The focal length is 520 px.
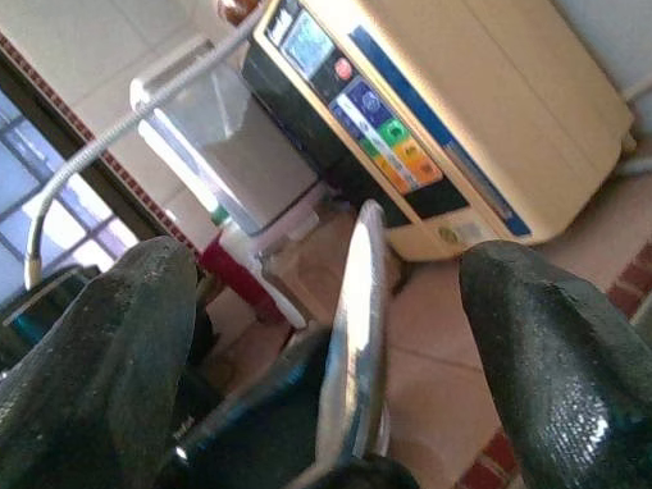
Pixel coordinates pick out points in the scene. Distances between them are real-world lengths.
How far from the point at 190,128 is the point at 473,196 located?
32.3cm

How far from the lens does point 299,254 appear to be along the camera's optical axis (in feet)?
1.725

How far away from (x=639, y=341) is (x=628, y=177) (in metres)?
0.394

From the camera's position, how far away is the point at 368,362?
0.358ft

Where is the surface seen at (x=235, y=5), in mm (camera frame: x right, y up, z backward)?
(-95, 248, -520)

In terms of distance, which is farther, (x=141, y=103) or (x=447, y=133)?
(x=141, y=103)

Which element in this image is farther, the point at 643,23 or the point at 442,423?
the point at 643,23

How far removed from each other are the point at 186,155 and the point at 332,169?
17.1 centimetres

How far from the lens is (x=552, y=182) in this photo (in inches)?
14.48

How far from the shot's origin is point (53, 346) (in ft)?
0.206

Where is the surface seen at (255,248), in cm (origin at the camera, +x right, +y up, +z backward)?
(-7.8, -0.5, -56.2)

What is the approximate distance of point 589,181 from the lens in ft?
1.242

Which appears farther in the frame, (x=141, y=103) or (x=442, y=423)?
(x=141, y=103)

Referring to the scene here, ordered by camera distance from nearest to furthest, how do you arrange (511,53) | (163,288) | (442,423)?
(163,288) → (442,423) → (511,53)

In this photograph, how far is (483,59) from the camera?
1.185 ft

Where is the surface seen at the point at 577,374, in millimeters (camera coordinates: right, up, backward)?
(31, -16, -64)

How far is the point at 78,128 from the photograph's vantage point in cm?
93.8

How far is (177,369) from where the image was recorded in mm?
86

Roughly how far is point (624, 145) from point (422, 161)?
168mm

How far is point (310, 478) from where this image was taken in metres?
0.095

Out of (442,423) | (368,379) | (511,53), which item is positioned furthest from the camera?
(511,53)

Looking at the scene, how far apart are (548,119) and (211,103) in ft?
1.156

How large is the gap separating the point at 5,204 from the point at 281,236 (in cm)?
78.8
